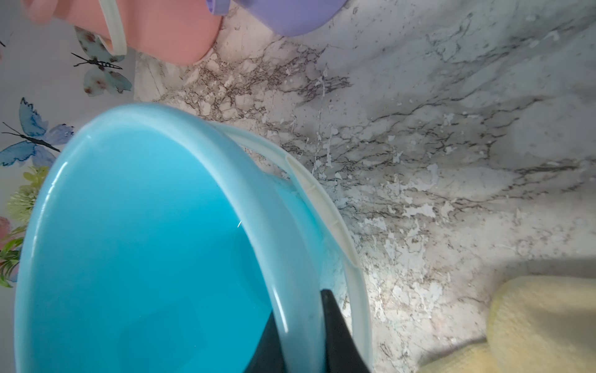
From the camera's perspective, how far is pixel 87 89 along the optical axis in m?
0.484

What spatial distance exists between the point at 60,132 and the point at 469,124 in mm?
728

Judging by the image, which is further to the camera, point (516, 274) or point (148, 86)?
point (148, 86)

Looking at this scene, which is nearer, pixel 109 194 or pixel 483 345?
pixel 109 194

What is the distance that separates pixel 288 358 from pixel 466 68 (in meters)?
0.232

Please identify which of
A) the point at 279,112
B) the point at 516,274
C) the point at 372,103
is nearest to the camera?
the point at 516,274

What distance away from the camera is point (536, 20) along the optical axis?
0.155 meters

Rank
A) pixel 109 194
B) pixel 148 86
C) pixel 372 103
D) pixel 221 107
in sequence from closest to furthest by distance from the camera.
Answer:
pixel 109 194 → pixel 372 103 → pixel 221 107 → pixel 148 86

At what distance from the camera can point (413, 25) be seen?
196mm

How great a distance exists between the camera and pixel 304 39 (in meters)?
0.256

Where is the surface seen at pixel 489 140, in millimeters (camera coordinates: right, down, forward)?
(155, -34, 169)

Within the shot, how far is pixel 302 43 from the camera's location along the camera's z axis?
10.15 inches

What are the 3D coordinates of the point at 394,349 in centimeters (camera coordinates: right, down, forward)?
(9.4, 15.0, 20.5)

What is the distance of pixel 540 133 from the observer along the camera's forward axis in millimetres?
154

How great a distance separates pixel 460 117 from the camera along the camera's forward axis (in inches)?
7.02

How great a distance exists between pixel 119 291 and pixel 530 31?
342 mm

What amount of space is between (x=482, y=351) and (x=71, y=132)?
0.766m

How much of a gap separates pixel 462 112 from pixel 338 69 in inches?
5.01

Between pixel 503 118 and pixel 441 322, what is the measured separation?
0.168 metres

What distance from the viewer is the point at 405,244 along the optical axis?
0.200 metres

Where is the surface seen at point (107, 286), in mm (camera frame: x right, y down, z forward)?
(-123, 61, 134)

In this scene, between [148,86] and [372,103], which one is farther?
[148,86]

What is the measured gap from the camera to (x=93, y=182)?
0.114 meters
